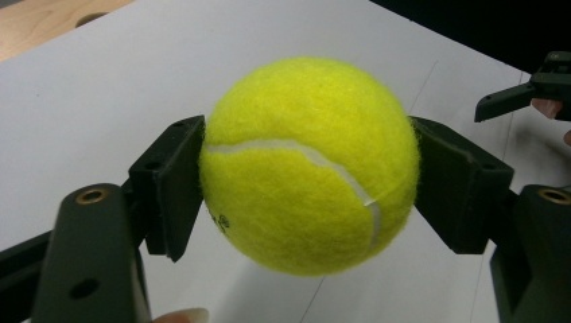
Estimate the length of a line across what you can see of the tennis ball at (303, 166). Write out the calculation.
True span ≈ 6.7 cm
Endpoints: (199, 166), (418, 166)
Span in the image = 418 - 199 = 219 px
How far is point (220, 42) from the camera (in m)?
0.294
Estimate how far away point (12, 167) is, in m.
0.190
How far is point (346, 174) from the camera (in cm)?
7.5
